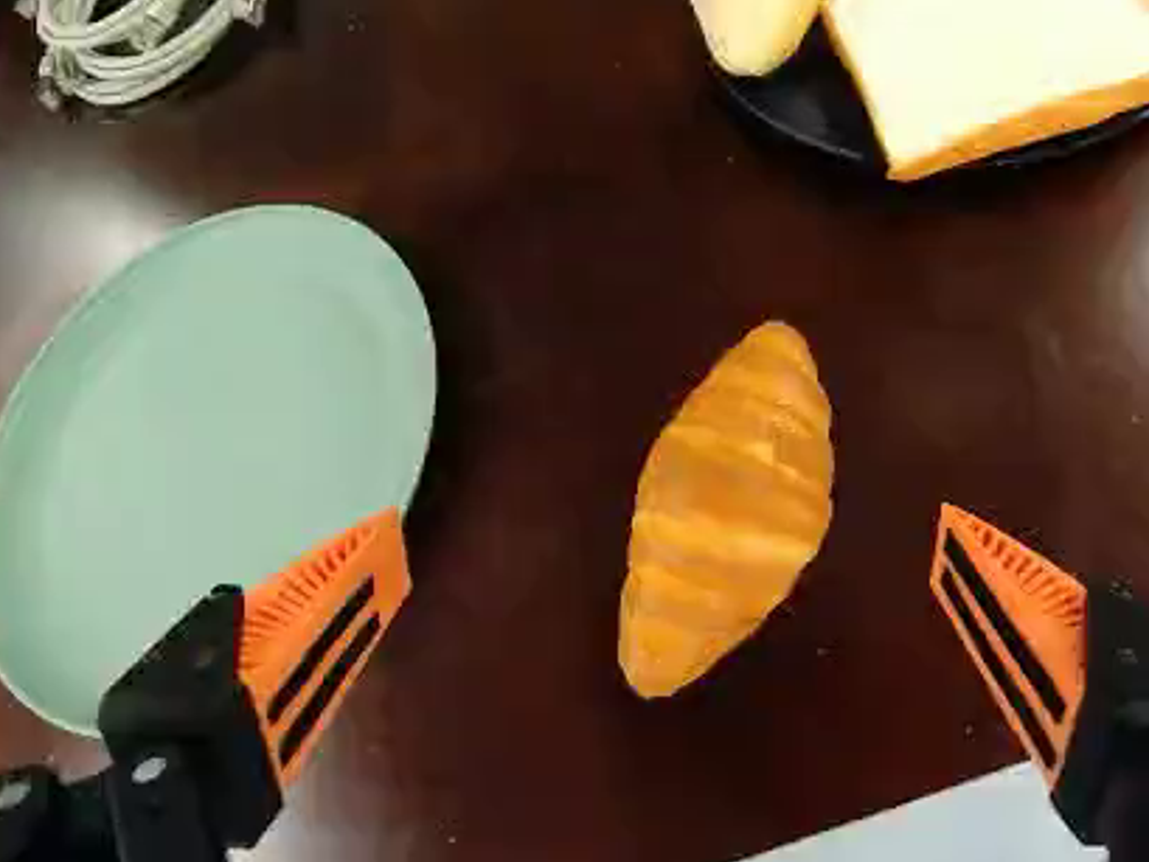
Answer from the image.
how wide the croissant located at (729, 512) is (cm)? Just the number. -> 6.7
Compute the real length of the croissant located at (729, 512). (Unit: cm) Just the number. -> 12.8
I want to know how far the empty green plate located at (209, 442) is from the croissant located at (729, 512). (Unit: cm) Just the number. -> 26.7
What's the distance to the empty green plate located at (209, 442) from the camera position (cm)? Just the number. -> 32.7
